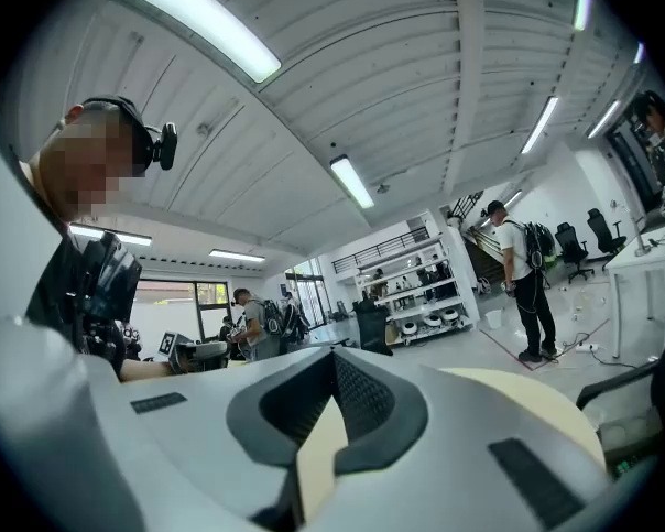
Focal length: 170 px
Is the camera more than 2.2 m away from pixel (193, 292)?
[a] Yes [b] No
a
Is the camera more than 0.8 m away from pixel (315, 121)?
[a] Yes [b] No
a
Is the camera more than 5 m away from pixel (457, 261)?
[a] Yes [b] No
b
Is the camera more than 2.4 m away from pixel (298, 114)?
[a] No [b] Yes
a
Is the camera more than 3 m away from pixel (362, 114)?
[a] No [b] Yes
a
